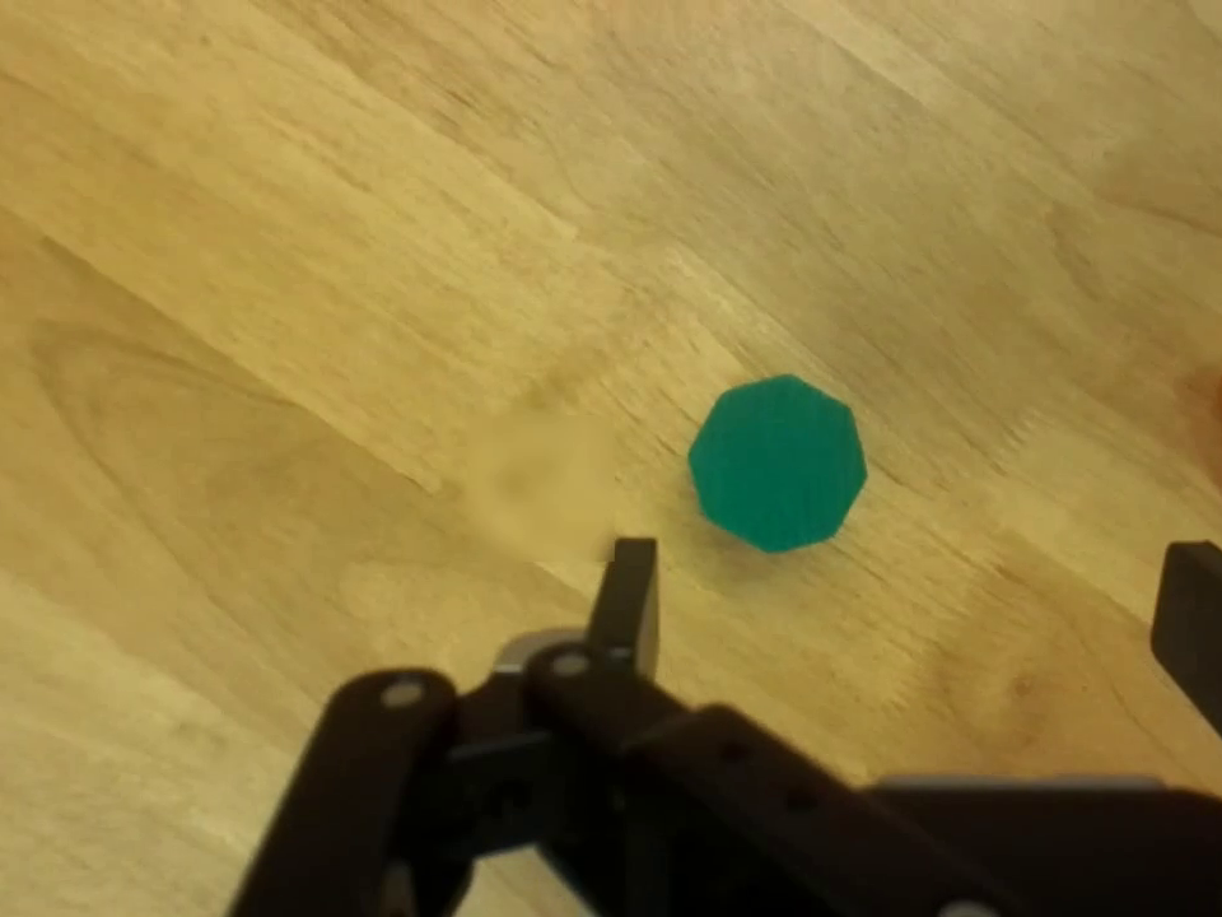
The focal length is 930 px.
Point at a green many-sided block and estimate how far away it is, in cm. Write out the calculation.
Position in the image: (774, 456)
Edges: (704, 422), (851, 503)
Size in pixels = √((851 − 704)² + (503 − 422)²) = 168 px
Actual size ≈ 3.6 cm
Depth = focal length × actual size ÷ size in pixels = 930 × 3.6 ÷ 168 = 19.9 cm
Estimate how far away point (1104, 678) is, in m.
0.245
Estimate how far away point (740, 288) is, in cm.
23.9
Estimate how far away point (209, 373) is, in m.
0.236
